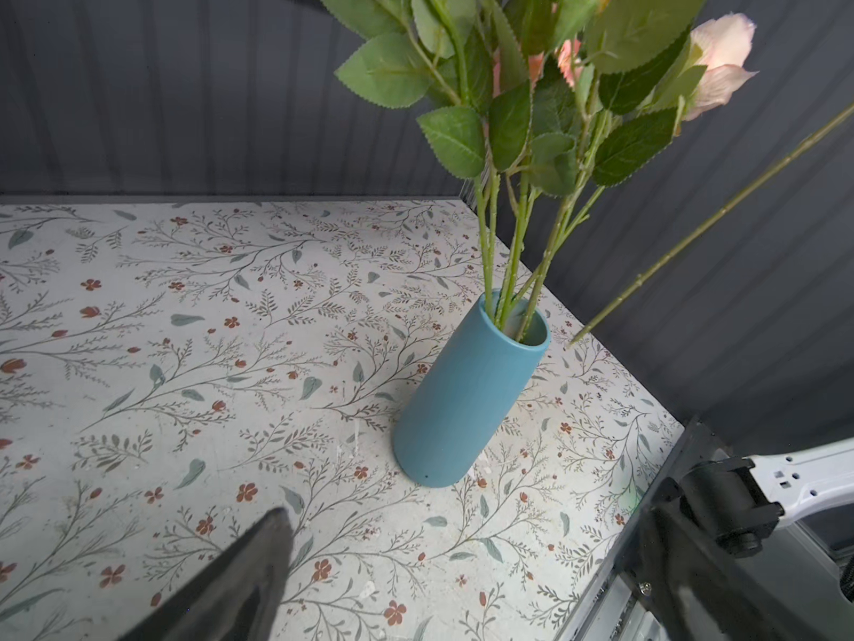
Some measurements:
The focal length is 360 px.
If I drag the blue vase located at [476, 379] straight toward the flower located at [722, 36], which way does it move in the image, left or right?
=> right
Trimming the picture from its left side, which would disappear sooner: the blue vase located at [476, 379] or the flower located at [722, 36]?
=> the blue vase
